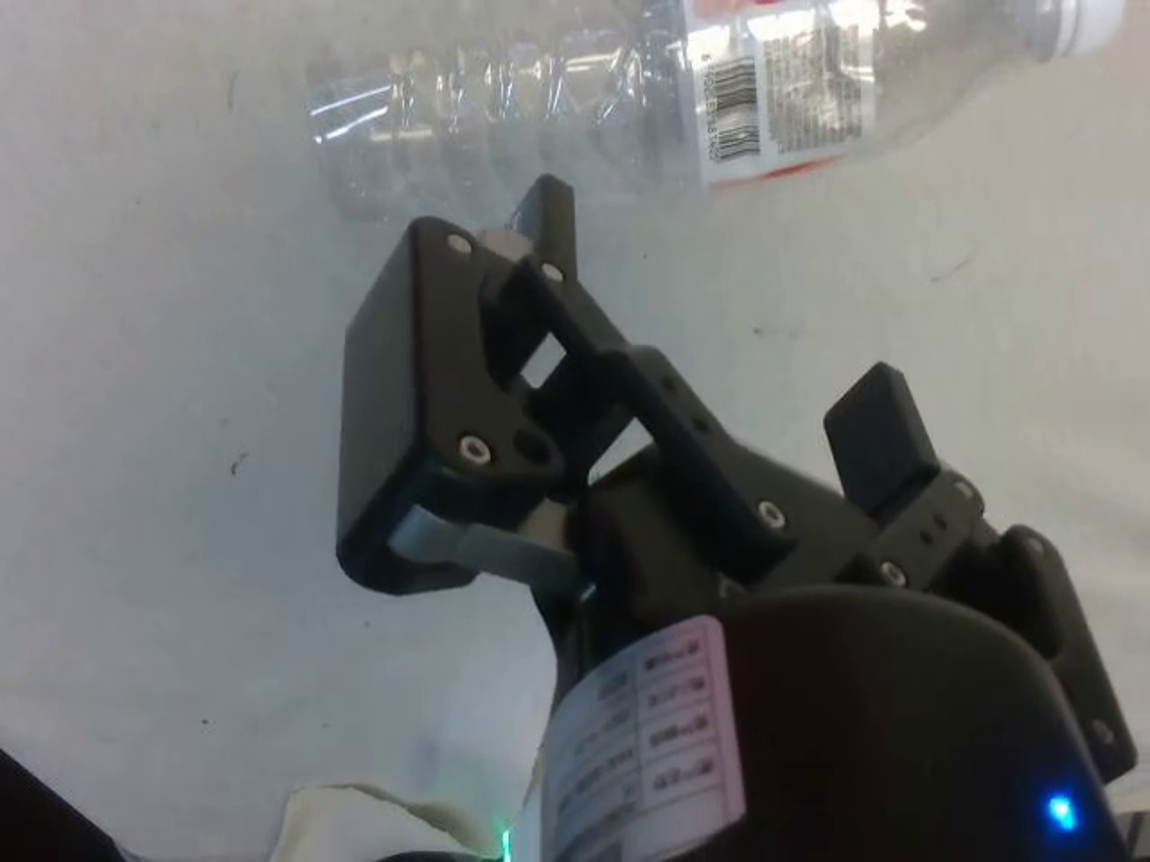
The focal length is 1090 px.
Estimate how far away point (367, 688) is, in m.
0.592
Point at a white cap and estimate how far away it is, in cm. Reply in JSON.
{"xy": [1084, 35], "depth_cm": 30.2}
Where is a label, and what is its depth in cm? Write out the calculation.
Position in the image: (784, 70)
Opposite edges: (696, 92), (875, 92)
Size in pixels = 875 - 696 = 179 px
True size ≈ 4.8 cm
Distance from the camera = focal length · true size / size in pixels = 1090 · 4.8 / 179 = 29.2 cm
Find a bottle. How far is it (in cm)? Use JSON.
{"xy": [629, 99], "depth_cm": 29.2}
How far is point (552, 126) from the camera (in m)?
0.297
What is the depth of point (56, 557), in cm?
50.4
